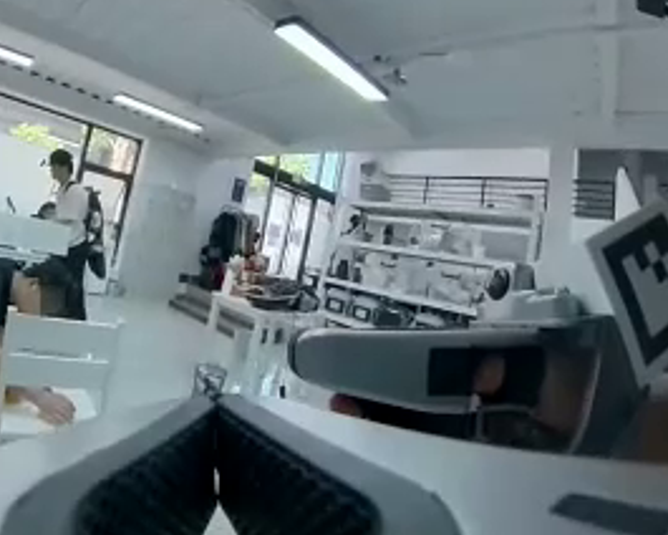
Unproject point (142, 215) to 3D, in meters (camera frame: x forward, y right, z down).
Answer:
(4.563, -2.501, -0.645)

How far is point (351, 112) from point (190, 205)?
2530 mm

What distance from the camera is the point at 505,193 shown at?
3707mm

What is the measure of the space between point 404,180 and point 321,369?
13.496ft

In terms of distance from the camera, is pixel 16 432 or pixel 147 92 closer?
pixel 16 432

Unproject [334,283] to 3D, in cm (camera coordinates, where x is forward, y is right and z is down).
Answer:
(401.6, 0.4, 16.9)

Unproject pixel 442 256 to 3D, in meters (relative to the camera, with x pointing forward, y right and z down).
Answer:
(3.411, 0.931, -0.086)

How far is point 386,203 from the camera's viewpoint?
12.201 ft

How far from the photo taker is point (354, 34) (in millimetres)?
2526

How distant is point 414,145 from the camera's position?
4031 mm

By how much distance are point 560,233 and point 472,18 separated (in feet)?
6.437

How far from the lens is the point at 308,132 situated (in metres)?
4.647

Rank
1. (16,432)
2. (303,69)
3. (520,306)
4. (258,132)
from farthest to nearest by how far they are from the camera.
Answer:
(258,132) → (303,69) → (16,432) → (520,306)

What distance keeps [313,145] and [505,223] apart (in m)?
2.301

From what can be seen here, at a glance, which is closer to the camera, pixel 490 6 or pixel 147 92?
pixel 490 6

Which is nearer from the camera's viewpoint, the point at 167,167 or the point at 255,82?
the point at 255,82

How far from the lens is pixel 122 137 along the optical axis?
4388mm

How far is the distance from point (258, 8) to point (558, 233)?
3.002 m

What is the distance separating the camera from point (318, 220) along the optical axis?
4.678 metres

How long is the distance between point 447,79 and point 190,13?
213.4cm

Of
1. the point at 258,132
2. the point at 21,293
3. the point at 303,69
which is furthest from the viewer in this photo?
the point at 258,132

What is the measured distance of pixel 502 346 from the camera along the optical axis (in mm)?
174

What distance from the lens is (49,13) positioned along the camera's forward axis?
2181 mm
